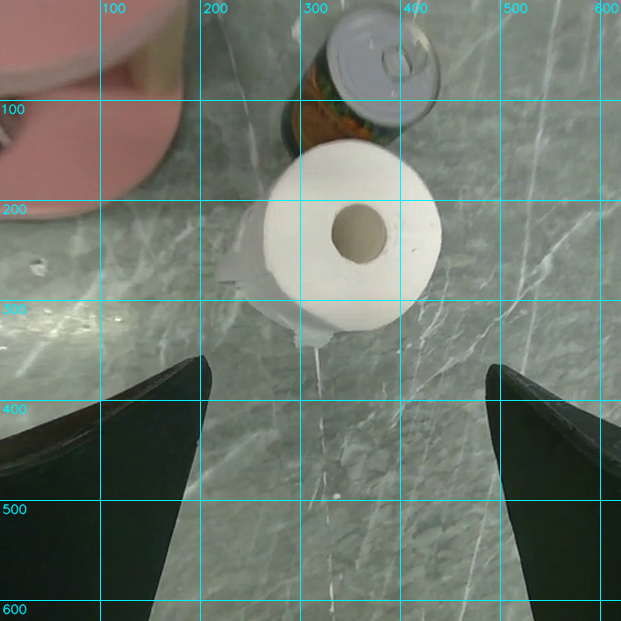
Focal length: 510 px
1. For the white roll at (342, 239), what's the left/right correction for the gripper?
About 10 mm to the left, I think.
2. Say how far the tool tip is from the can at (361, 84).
roughly 206 mm
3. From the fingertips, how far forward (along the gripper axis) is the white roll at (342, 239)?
141 mm more.
